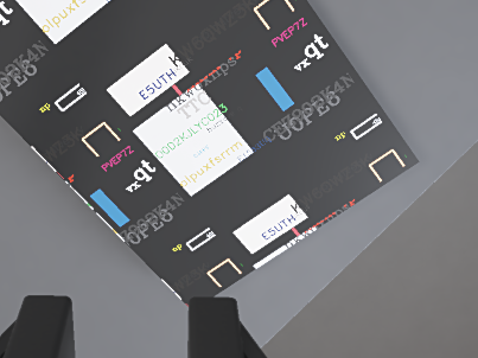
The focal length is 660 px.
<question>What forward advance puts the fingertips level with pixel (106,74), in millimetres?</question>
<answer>232 mm</answer>
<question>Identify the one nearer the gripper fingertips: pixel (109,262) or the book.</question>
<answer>the book</answer>
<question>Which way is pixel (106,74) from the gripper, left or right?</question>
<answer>left</answer>
